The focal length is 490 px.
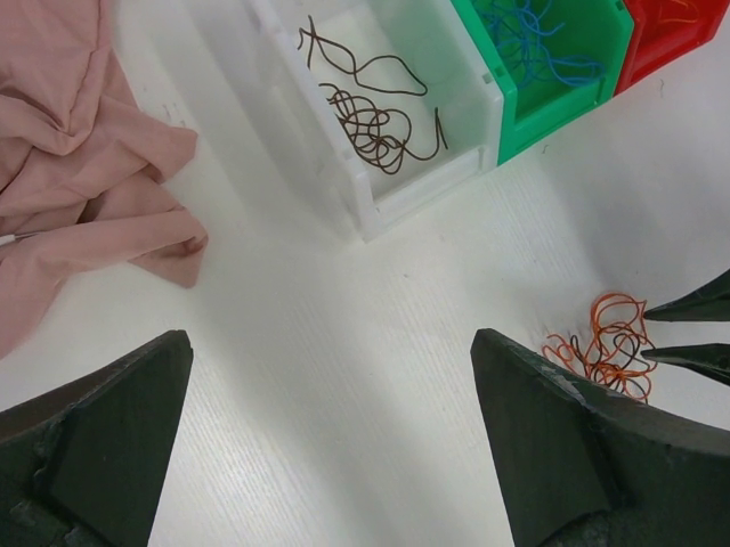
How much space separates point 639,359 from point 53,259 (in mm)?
461

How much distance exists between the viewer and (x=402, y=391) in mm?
389

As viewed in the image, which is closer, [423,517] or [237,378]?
[237,378]

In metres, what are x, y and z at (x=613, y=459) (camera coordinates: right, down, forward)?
(0.037, 0.028, 0.076)

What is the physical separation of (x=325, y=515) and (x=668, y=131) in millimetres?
449

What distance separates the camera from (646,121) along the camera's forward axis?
0.46m

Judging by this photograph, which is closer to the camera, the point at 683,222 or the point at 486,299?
the point at 486,299

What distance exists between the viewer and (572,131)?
0.44 metres

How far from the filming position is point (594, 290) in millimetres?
436

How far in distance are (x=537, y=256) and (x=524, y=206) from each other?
0.04m

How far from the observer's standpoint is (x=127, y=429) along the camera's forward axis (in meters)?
0.10

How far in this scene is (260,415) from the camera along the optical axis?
1.185ft

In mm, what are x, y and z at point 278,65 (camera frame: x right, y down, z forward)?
(-58, -140, 328)

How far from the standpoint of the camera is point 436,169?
0.36 metres

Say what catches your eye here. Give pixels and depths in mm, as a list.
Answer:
- wad (603, 348): 432 mm

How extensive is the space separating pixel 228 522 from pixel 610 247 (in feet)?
1.26

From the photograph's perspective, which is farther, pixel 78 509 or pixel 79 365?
pixel 79 365

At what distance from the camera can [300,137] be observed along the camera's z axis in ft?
1.25
